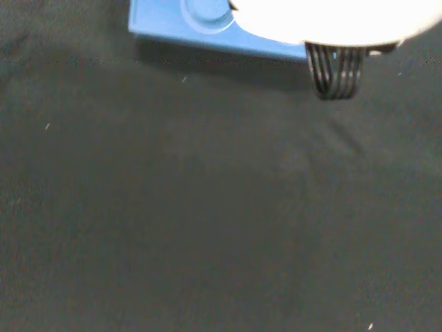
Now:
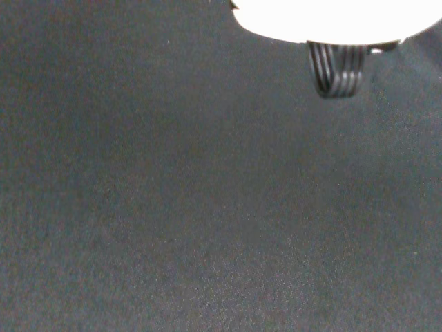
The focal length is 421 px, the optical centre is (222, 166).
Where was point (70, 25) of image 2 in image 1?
[119, 130]
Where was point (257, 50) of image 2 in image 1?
[236, 139]
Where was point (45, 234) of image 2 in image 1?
[103, 262]
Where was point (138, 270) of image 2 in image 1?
[165, 284]
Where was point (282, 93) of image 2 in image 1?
[254, 165]
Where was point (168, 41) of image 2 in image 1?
[181, 137]
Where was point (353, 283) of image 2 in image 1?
[311, 288]
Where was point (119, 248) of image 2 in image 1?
[151, 270]
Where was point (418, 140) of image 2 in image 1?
[344, 191]
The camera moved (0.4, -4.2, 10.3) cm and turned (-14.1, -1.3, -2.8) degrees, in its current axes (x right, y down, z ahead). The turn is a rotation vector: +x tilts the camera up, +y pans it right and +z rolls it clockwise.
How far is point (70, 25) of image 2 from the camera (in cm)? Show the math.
In image 1: (119, 130)
Lens distortion: small
Without the rotation = (119, 130) rotated by (14.1, 1.3, 2.8) degrees = (128, 17)
Parallax in x = 128 - 70 = 58 px
Pixels from centre = 128 - 222 = -94 px
Depth = (focal length * move right - pixels from centre * move ahead) / parallax = (421 * 0.4 - (-94) * 10.3) / 58 = (168.4 - (-968.2)) / 58 = 1136.6 / 58 = 19.6 cm
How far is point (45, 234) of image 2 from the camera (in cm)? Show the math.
In image 1: (103, 262)
Lens distortion: small
Without the rotation = (103, 262) rotated by (14.1, 1.3, 2.8) degrees = (114, 151)
Parallax in y = 151 - 234 = -83 px
Pixels from centre = 151 - 166 = -15 px
Depth = (focal length * move down - pixels from centre * move ahead) / parallax = (421 * (-4.2) - (-15) * 10.3) / (-83) = (-1768.2 - (-154.5)) / (-83) = -1613.7 / (-83) = 19.4 cm
